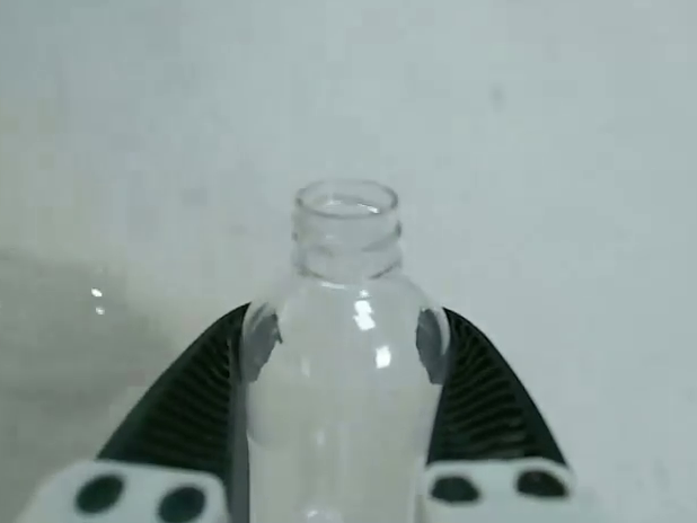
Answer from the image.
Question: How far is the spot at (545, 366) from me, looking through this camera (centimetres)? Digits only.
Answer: 25.6

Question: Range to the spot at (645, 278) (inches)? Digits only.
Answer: 11.1

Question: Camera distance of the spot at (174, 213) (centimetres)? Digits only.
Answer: 26.6

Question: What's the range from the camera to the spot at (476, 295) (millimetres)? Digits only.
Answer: 266

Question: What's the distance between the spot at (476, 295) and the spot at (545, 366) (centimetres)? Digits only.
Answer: 4.9

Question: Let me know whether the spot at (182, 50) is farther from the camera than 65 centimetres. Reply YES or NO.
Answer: NO.

